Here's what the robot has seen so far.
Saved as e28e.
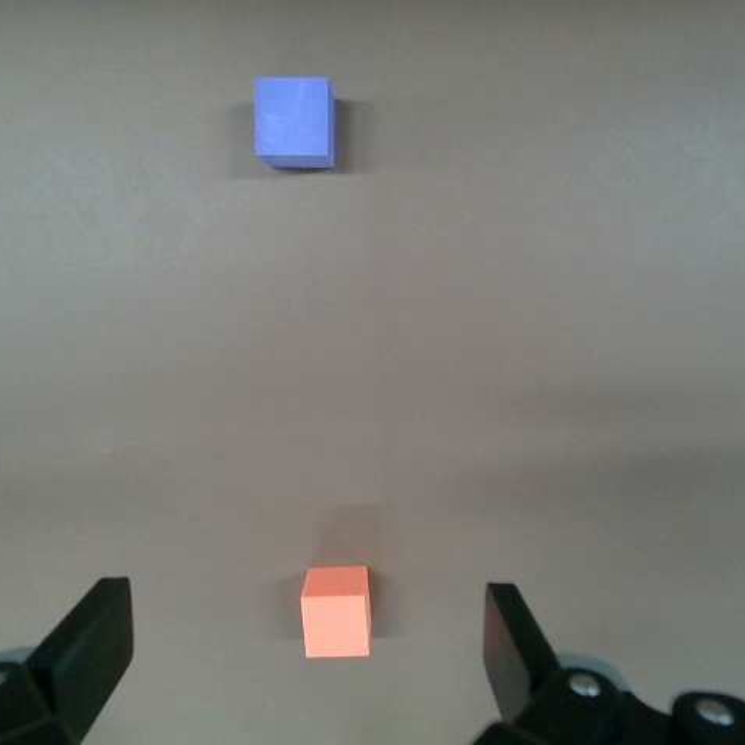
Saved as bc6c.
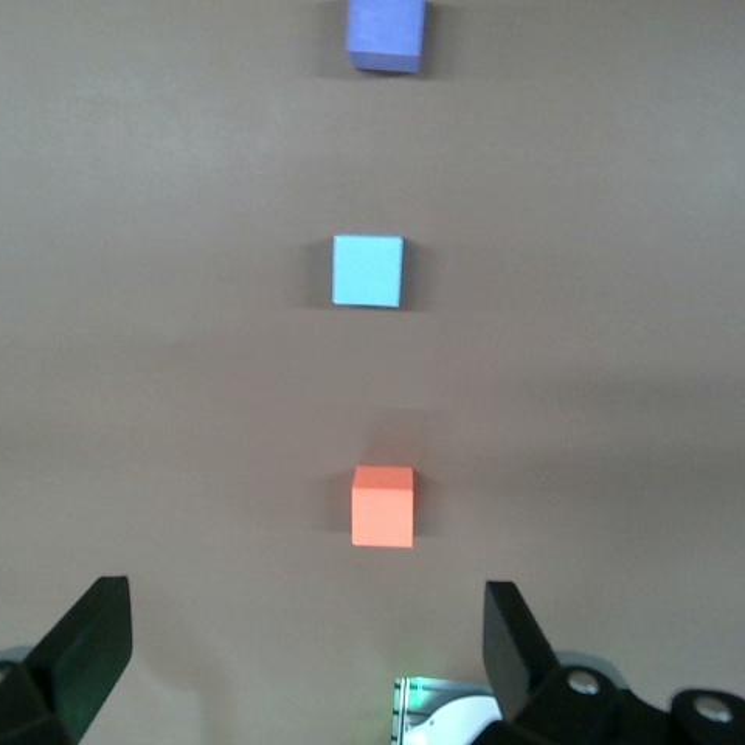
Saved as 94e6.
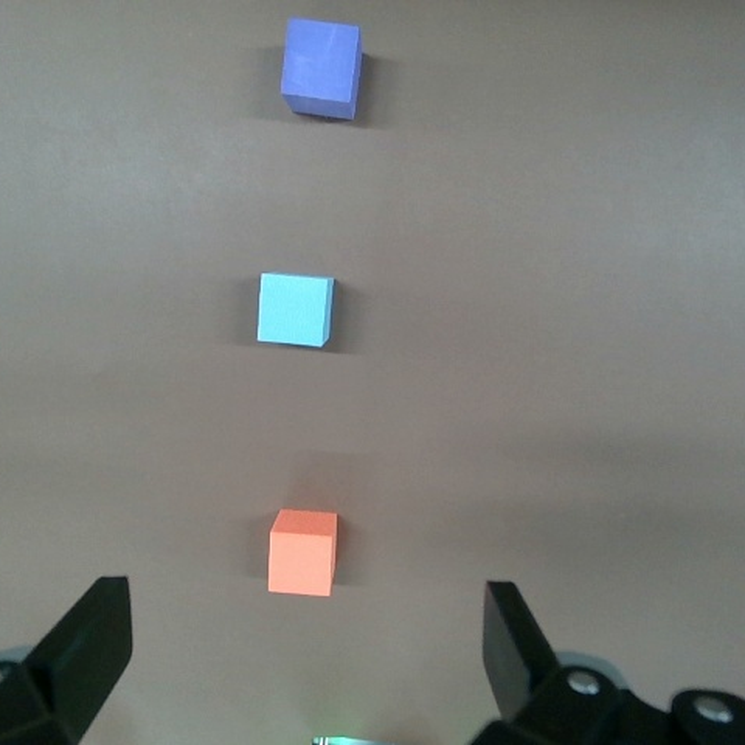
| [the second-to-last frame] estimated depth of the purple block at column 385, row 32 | 49 cm. |
